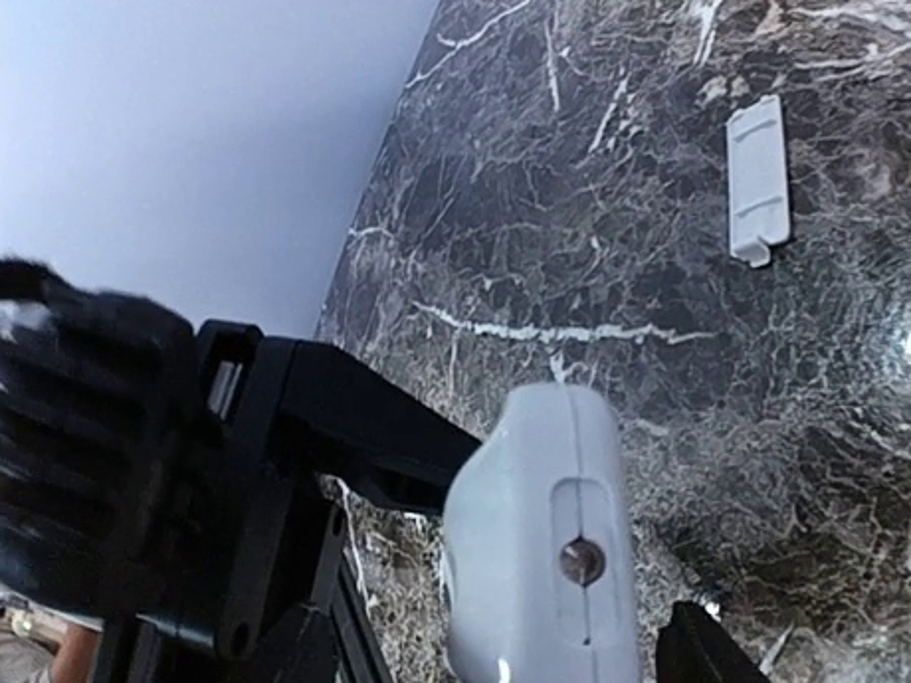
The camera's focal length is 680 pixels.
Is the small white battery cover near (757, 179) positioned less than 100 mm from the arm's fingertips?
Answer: No.
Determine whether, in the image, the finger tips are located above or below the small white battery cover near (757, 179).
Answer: Below.
